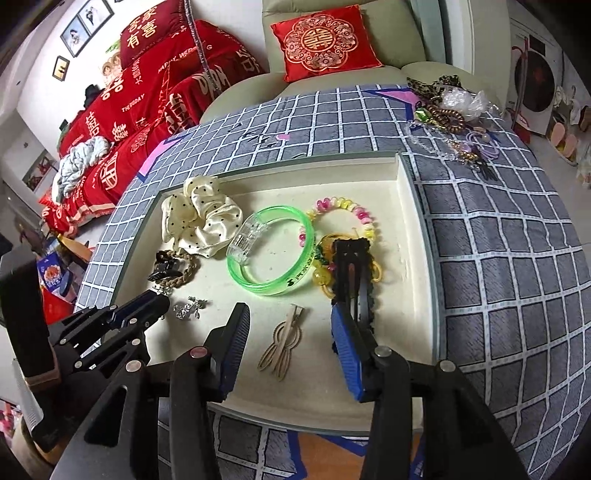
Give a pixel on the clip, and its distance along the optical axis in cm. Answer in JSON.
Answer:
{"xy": [283, 342], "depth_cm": 15.5}

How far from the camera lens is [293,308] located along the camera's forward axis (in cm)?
16.5

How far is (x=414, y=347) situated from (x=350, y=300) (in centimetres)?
5.7

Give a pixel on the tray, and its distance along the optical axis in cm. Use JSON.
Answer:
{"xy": [410, 192], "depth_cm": 15.3}

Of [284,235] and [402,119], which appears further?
[402,119]

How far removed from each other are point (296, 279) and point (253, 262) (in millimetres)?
51

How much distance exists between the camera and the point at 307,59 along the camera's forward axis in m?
0.670

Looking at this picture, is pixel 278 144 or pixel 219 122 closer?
pixel 278 144

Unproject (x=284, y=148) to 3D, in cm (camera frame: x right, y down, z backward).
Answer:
(-0.6, -13.8, -28.0)

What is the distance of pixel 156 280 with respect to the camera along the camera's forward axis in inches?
8.36

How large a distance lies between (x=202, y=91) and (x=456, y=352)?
1071 millimetres

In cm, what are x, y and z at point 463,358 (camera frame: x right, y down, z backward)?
(12.1, 7.4, -11.1)

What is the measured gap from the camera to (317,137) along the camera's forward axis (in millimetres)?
273

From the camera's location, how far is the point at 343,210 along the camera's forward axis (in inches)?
7.79

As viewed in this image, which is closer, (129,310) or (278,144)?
(129,310)

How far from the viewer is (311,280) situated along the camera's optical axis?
0.570 feet

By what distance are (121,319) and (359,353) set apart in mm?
188

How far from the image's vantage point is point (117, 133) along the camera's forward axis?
1301 mm

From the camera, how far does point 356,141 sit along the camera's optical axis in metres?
0.248
